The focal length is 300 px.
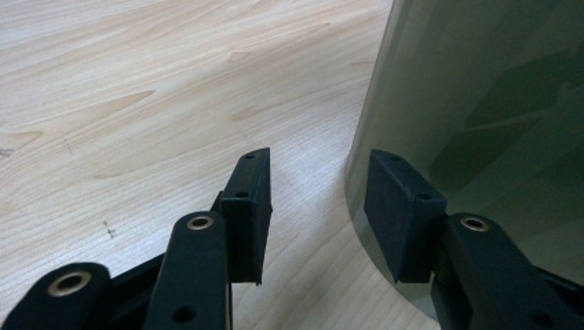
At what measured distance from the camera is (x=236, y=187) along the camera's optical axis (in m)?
0.081

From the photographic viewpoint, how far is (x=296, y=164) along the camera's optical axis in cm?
19.4

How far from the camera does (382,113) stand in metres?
0.114

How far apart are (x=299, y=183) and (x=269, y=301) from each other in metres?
0.070

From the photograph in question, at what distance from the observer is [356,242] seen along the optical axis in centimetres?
16.9

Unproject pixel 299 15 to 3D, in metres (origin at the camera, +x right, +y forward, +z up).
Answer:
(0.007, 0.290, 0.146)

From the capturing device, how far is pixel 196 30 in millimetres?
260

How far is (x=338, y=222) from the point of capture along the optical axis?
0.571 feet

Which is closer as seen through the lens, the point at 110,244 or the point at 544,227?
the point at 544,227

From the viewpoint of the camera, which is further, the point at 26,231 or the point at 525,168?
the point at 26,231

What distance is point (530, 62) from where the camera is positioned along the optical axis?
76 mm

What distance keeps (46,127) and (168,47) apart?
0.107 metres

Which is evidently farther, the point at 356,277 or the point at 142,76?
the point at 142,76

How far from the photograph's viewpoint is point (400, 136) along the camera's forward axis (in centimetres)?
10.3

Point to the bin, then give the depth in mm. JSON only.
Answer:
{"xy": [482, 103], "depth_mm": 75}

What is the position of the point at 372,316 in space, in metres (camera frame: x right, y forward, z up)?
(0.040, 0.148, -0.076)

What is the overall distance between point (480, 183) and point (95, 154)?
7.90 inches

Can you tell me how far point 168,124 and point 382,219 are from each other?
162 mm
